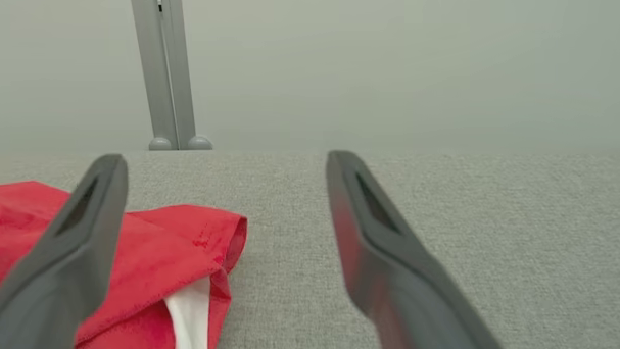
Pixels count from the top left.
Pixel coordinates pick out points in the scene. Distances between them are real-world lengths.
> What's the spatial distance between the point at (286, 321) and the point at (473, 275)?
11.6 centimetres.
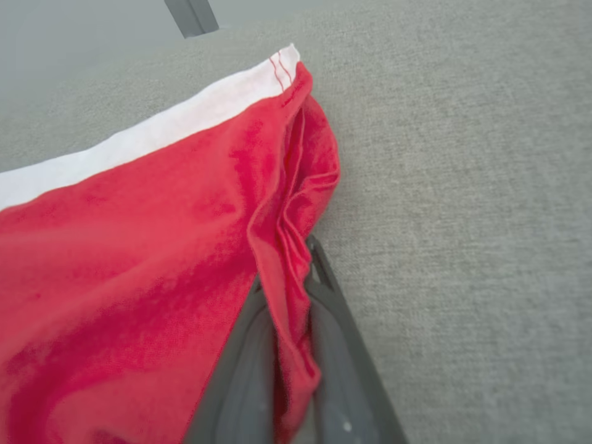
> What's the spatial distance between the point at (521, 238) and the point at (177, 189)?
13.3 centimetres.
